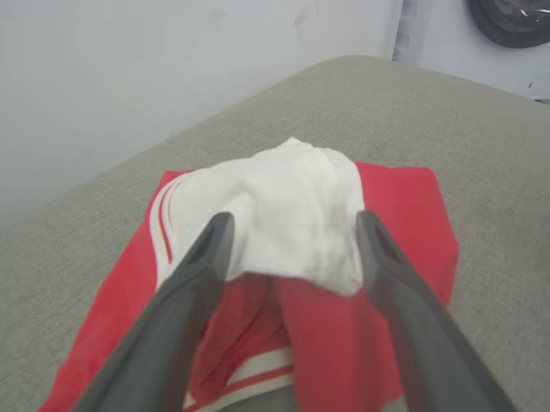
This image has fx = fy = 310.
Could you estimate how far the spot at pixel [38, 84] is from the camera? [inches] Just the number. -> 14.6
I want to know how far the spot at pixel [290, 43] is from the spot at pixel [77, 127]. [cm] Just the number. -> 39.5
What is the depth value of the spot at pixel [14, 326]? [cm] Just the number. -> 20.5
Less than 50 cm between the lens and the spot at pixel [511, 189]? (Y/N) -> Y
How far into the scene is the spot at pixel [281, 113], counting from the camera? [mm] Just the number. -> 388
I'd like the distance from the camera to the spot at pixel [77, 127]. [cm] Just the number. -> 42.0
